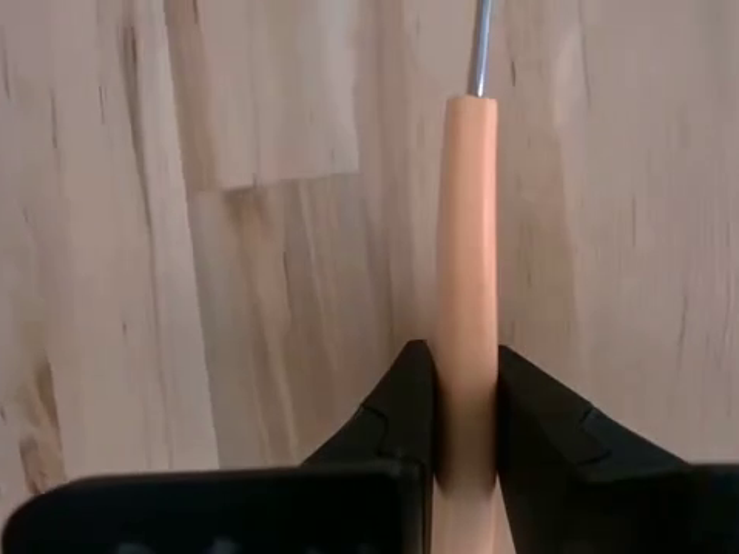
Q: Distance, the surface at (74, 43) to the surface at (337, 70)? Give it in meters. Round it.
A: Just about 0.07 m.
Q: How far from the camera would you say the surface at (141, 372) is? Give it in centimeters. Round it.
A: 13 cm, roughly.
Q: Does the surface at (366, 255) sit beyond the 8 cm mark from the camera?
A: Yes
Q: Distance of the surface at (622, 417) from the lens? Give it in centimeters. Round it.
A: The camera is 10 cm from the surface at (622, 417).
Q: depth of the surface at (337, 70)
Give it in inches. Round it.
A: 5 in.
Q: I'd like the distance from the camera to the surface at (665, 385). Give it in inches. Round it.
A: 4 in or so.
